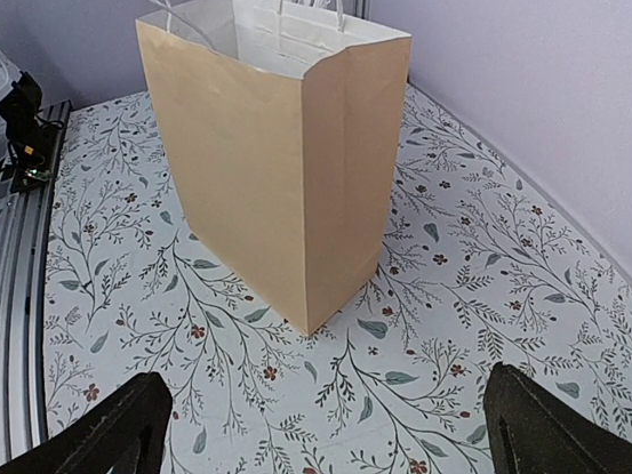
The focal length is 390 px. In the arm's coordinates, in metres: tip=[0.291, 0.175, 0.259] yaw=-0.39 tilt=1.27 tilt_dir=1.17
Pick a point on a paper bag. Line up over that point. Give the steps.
Paper bag: pixel (278, 117)
Spot straight below the gripper: below the picture
Offset right in the picture ~ -0.023 m
Offset up in the picture ~ 0.153 m
Picture right, in the arm's axes = (cos(yaw), sin(yaw)) = (cos(-0.39), sin(-0.39)) = (0.925, -0.380)
Picture up, in the arm's axes = (-sin(yaw), cos(yaw)) = (0.380, 0.925)
Move = offset right * picture right + offset up * picture up = -0.023 * (0.925, -0.380) + 0.153 * (0.380, 0.925) = (0.037, 0.150) m
New position = tip + move = (0.291, 0.175) + (0.037, 0.150) = (0.328, 0.325) m
Distance to move = sqrt(0.037**2 + 0.150**2) = 0.154 m
Already lined up (within 0.02 m)? 0.154 >= 0.02, so no
